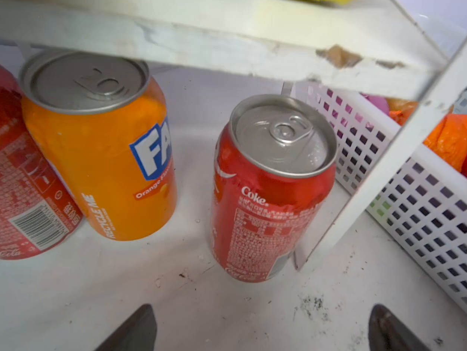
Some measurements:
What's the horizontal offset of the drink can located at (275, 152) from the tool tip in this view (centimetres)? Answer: 0.6 cm right.
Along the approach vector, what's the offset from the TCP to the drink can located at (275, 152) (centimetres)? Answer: Approx. 4.6 cm.
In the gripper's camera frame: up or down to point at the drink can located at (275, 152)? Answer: Up.
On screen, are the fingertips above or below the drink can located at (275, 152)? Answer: Below.
